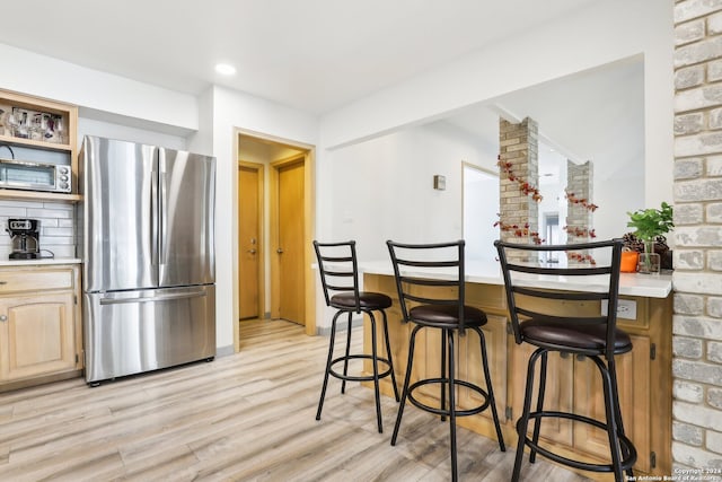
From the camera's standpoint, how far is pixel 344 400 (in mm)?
2559

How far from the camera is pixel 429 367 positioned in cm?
237

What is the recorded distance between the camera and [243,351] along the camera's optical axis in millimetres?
3662

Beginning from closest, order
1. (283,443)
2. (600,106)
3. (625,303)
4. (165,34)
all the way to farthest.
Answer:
1. (625,303)
2. (283,443)
3. (165,34)
4. (600,106)

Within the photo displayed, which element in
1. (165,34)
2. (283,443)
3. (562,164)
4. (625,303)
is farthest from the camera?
(562,164)

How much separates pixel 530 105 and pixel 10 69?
451 cm

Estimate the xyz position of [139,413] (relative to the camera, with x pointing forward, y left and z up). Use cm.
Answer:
(236, 141, -110)

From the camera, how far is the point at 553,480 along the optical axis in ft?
5.58

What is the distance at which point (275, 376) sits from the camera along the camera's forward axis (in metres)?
3.00

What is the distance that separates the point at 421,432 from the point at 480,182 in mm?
8905

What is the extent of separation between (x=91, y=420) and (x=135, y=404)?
262 millimetres

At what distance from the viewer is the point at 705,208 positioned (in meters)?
1.43

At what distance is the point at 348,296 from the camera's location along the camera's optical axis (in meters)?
2.38

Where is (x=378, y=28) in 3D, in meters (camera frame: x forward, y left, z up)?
(2.63, -0.12, 1.50)

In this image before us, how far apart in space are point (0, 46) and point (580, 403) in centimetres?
449

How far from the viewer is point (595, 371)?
1.72 meters

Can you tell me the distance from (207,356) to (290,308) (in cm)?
170

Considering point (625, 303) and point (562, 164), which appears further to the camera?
point (562, 164)

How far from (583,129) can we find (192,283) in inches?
205

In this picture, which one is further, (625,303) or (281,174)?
(281,174)

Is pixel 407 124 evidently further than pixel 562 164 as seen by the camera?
No

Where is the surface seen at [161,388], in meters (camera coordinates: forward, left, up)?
(2.76, 1.48, -1.10)

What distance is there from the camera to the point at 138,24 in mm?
2578
